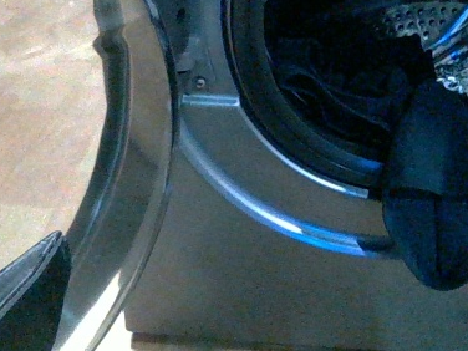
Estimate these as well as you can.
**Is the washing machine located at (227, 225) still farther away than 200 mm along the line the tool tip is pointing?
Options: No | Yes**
Yes

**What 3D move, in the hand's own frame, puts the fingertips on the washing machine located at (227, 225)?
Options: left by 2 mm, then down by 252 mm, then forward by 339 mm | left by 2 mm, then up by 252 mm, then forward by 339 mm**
left by 2 mm, then down by 252 mm, then forward by 339 mm

